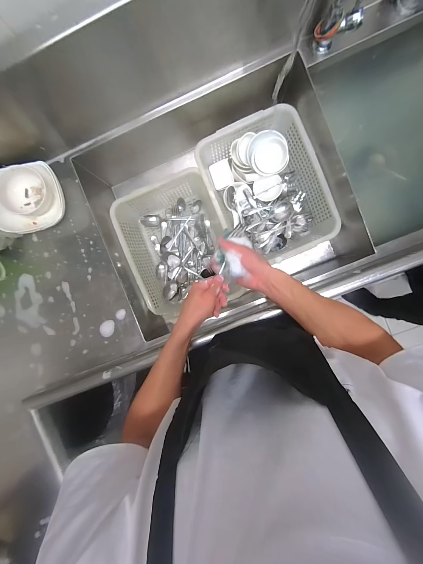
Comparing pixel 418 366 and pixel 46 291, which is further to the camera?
pixel 46 291

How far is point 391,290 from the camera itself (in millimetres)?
1295

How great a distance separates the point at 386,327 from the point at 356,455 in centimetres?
152.8

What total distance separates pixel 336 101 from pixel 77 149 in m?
0.929

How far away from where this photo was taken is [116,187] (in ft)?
2.631

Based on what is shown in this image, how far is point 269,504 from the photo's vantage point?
165mm

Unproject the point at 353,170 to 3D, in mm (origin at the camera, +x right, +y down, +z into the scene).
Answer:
(470, -368, 761)

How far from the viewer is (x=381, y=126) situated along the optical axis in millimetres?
790

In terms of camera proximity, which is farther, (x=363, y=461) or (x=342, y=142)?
(x=342, y=142)

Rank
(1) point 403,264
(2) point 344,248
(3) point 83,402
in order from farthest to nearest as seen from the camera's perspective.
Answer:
(3) point 83,402 → (2) point 344,248 → (1) point 403,264

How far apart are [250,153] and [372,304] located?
3.522 ft

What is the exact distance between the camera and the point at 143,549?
172mm

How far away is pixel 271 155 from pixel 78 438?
1052mm

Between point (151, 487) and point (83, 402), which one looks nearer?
point (151, 487)

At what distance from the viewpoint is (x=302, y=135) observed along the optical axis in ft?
2.087

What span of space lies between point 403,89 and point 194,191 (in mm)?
714

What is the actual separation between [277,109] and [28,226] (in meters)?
0.717

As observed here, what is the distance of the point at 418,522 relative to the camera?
132mm

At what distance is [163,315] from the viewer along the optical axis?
71.7 centimetres

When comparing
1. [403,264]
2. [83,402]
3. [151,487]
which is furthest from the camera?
[83,402]

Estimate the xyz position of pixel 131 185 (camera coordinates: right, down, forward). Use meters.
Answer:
(-0.281, -0.341, 0.812)

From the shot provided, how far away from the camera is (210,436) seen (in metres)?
0.229

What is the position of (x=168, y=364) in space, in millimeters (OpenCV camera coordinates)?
(-78, 149, 418)
